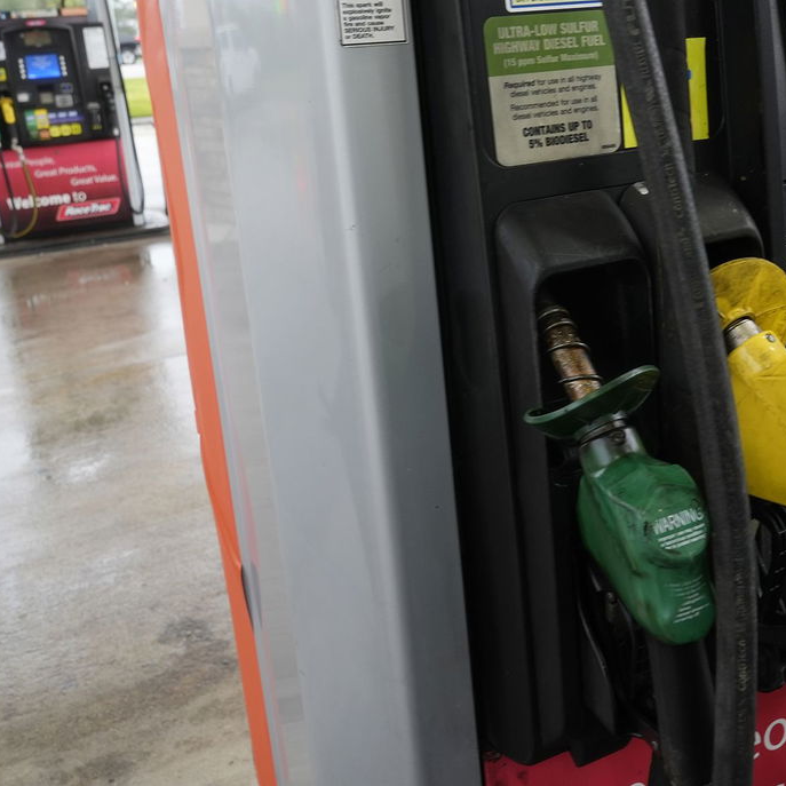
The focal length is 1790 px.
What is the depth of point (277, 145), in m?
1.66
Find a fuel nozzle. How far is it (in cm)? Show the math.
Position in the image: (629, 491)
Opposite edges: (549, 302), (689, 642)
Apparent size = √((689 − 549)² + (642 − 302)²) = 368 px
Real size ≈ 32.5 cm
Depth = focal length × real size ÷ apparent size = 1790 × 32.5 ÷ 368 = 158.1 cm
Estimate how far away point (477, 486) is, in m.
1.79
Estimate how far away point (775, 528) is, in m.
1.76
